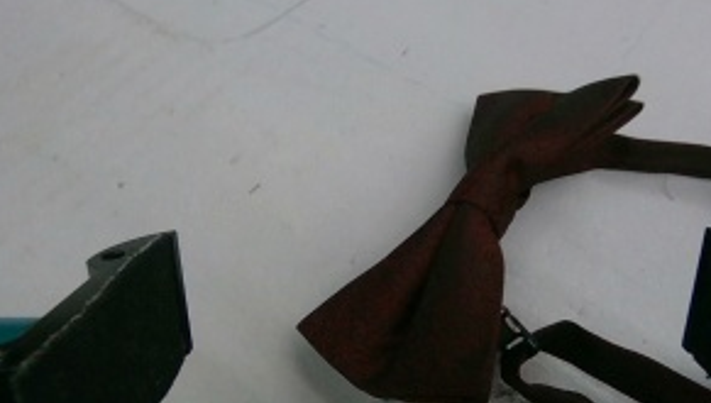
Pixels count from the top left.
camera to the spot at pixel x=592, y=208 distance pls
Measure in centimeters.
17.5 centimeters or so.
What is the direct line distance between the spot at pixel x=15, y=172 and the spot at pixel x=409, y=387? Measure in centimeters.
It's about 15.2 centimeters.
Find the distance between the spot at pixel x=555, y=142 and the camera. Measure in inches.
About 6.1 inches.
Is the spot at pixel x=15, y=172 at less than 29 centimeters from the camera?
Yes
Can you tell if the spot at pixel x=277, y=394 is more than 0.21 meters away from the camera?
No
